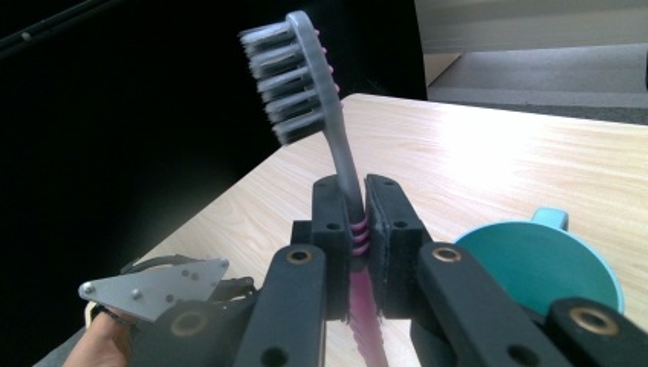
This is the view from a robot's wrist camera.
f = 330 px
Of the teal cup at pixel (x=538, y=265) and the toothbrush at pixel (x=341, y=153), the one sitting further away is the teal cup.
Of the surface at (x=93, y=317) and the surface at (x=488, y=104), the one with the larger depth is the surface at (x=488, y=104).
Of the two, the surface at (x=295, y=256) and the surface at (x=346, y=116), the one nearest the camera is the surface at (x=295, y=256).
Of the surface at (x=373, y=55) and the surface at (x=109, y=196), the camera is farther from the surface at (x=373, y=55).
